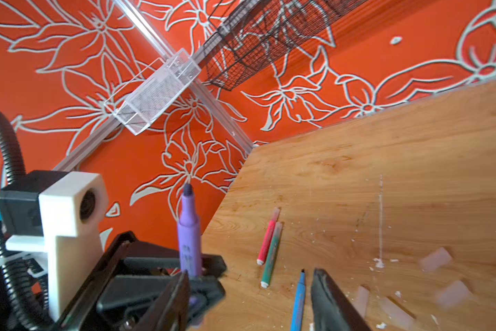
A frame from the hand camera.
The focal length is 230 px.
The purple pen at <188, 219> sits 6.8 cm from the gripper's fingertips.
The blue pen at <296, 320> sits 34.7 cm from the gripper's fingertips.
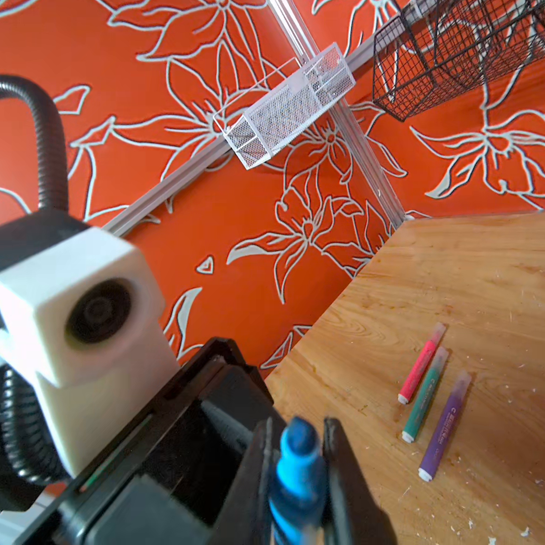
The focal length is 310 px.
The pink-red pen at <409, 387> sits 40.1 cm from the gripper's fingertips.
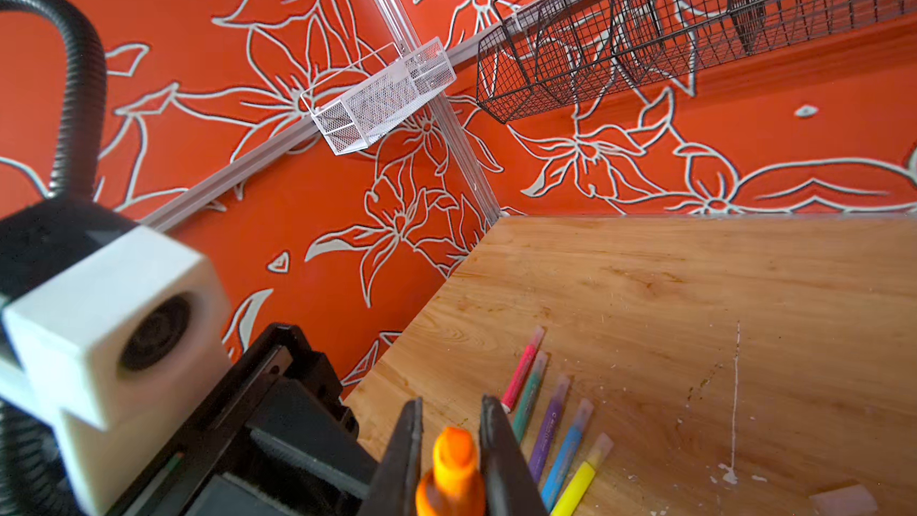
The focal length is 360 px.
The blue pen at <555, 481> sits 38.3 cm from the gripper's fingertips.
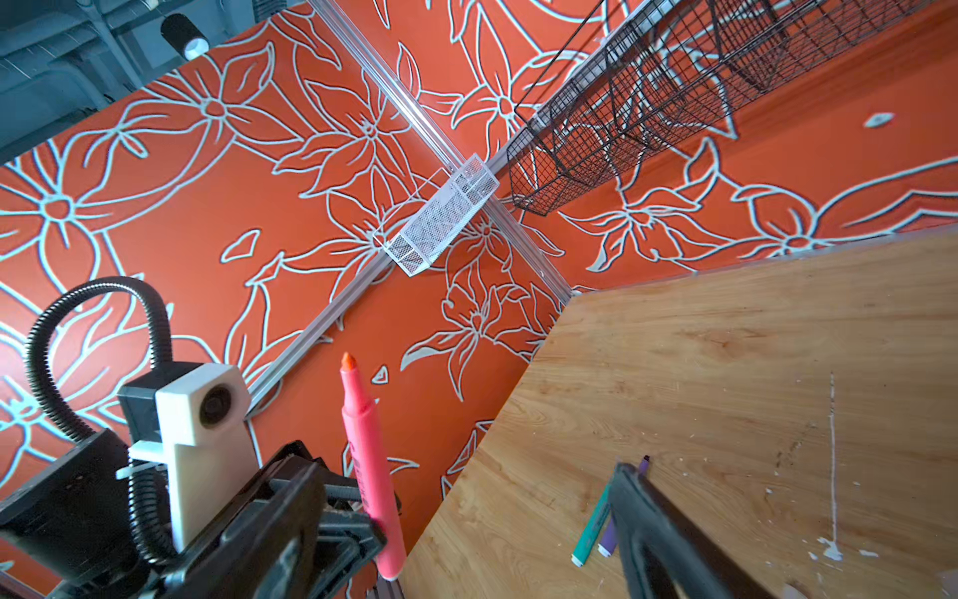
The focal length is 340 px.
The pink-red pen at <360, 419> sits 6.9 cm from the gripper's fingertips.
